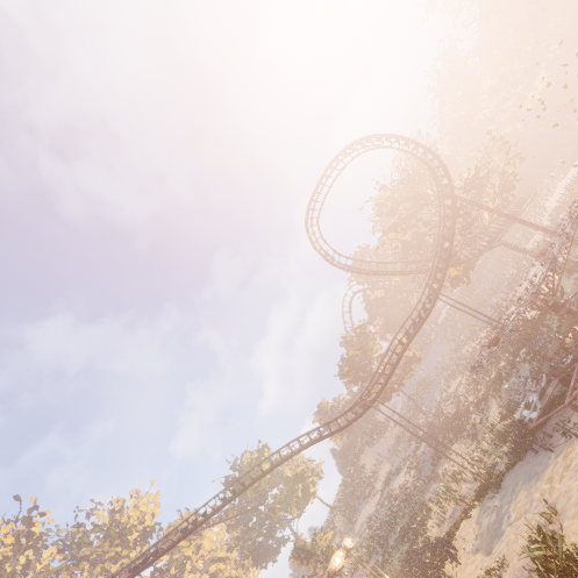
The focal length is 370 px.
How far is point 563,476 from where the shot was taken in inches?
511

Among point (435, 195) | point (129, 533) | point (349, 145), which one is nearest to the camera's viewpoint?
point (349, 145)

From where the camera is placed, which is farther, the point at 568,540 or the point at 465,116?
the point at 465,116

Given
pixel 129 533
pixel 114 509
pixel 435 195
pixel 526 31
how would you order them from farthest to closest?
pixel 526 31
pixel 114 509
pixel 129 533
pixel 435 195

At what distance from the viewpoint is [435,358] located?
65.6m

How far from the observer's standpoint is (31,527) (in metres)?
50.5

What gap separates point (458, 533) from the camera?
20.6 meters

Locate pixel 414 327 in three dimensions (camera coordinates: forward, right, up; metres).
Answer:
(29.68, 10.21, -3.20)

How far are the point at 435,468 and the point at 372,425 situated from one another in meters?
42.0

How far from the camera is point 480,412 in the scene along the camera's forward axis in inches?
1310

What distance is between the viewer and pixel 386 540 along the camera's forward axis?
118ft

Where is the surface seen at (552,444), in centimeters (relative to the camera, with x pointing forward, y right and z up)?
(1575, 1163, -689)

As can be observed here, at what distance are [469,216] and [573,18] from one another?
47.5 meters

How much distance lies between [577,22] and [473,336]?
165 feet

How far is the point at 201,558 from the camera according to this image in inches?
2041

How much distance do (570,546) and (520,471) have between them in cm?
879

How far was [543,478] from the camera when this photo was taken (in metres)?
14.4

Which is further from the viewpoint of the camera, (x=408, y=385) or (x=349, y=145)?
(x=408, y=385)

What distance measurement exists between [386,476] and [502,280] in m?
33.6

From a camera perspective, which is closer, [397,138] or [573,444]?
[573,444]

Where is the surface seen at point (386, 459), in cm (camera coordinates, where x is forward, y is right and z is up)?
(5720, 1558, -2721)

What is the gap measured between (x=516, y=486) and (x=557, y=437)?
10.1 feet

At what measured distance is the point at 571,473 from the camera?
1228 centimetres
